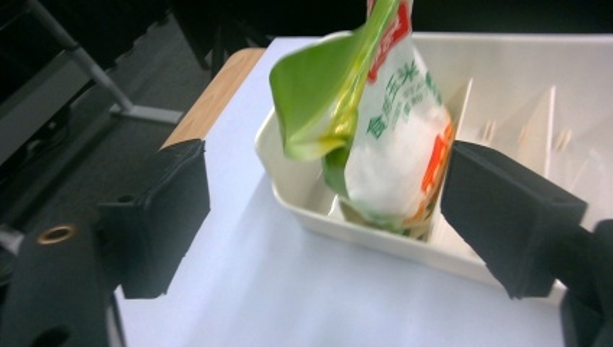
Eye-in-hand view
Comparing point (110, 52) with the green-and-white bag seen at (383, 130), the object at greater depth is point (110, 52).
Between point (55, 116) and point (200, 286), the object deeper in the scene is point (55, 116).
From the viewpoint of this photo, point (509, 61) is 21 cm away.
